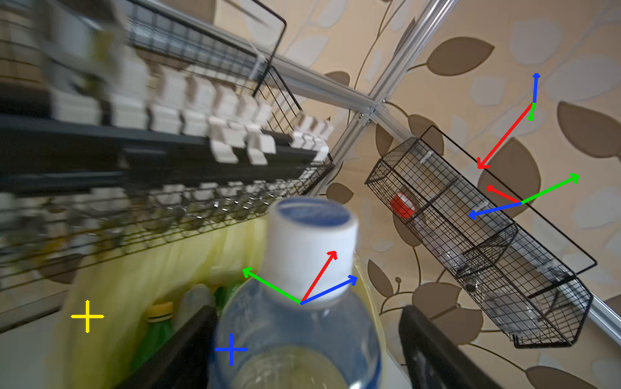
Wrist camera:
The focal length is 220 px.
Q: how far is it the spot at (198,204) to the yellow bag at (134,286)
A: 15.0 centimeters
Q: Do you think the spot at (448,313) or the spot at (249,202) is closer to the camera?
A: the spot at (249,202)
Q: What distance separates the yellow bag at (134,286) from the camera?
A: 23.3 centimeters
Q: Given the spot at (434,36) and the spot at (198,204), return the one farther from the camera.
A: the spot at (434,36)
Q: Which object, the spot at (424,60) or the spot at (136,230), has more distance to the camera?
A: the spot at (424,60)
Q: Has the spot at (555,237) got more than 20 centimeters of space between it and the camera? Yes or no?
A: yes
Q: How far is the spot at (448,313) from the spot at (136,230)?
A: 66.8 centimeters
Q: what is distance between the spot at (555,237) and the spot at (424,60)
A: 42.2 centimeters
